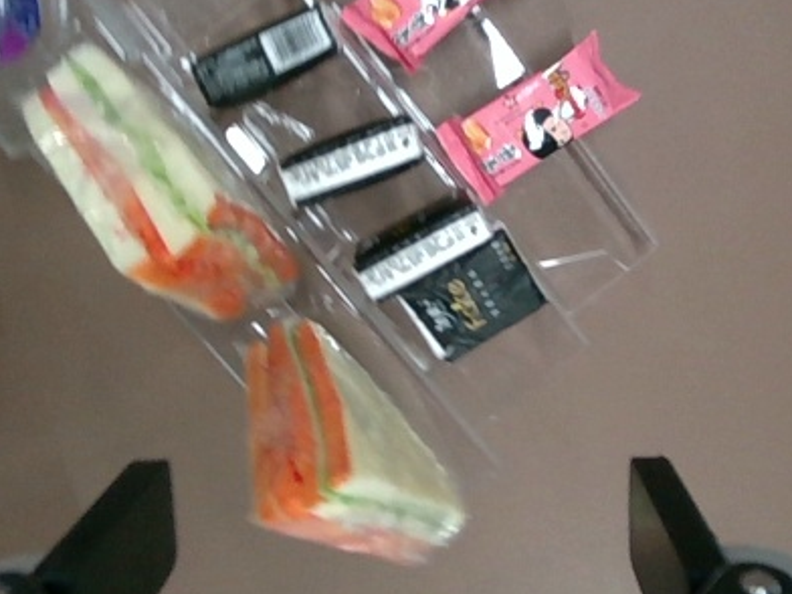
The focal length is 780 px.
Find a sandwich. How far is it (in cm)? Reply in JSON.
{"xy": [344, 451], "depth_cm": 31.1}
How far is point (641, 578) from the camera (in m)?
0.13
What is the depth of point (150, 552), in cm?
13.0
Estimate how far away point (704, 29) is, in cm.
55.3
